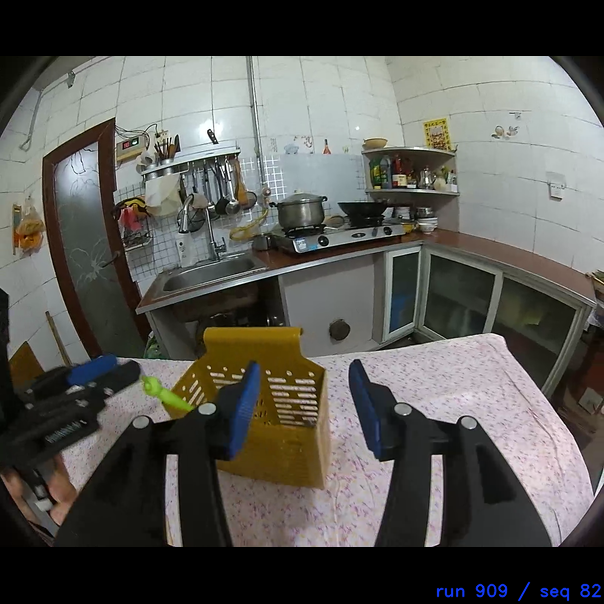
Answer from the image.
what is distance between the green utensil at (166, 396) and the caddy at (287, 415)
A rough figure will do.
14 centimetres.

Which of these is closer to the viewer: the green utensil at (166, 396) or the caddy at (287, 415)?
The green utensil.

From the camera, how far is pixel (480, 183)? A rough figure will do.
111 centimetres.

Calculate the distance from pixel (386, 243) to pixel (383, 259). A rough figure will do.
9 centimetres.

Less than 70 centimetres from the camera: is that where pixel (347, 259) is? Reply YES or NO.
NO.

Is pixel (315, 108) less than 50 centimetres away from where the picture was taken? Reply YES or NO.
NO.

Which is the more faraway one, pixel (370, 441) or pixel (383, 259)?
Pixel (383, 259).

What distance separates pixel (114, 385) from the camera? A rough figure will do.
12 centimetres.

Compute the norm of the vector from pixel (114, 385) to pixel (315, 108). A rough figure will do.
182 centimetres.

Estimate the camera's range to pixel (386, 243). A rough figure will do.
117 centimetres.

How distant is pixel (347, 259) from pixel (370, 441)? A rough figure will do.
111 centimetres.

